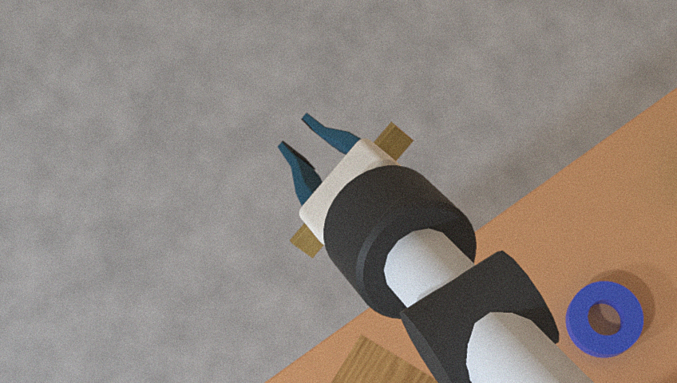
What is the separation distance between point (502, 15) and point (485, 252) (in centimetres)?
106.1

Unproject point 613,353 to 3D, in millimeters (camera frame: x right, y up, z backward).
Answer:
(237, -140, -1100)

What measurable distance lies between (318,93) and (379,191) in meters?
1.422

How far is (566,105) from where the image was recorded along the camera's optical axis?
2092 millimetres

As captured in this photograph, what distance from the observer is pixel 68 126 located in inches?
82.68

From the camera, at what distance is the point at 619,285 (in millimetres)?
1117

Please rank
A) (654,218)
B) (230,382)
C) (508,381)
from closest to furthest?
(508,381) → (654,218) → (230,382)

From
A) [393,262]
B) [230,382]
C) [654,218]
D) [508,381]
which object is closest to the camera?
[508,381]

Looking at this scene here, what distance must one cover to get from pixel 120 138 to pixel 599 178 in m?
1.104

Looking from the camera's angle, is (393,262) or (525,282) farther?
(393,262)

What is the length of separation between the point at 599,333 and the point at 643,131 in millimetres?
200

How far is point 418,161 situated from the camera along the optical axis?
207.0cm

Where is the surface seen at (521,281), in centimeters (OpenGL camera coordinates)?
(8.8, -4.3, -61.3)

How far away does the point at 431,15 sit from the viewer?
2142 mm

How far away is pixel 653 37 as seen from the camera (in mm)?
2123

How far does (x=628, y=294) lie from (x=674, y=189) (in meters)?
0.115

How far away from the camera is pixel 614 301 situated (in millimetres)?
1113

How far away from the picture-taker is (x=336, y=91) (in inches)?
82.97

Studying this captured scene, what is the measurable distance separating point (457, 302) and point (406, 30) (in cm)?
155.6

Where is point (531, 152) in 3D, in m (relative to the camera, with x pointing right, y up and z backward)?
(0.313, 0.063, -2.070)

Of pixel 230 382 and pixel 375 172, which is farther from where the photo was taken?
pixel 230 382

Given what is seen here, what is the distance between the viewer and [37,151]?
2.089m

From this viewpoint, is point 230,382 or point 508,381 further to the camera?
point 230,382
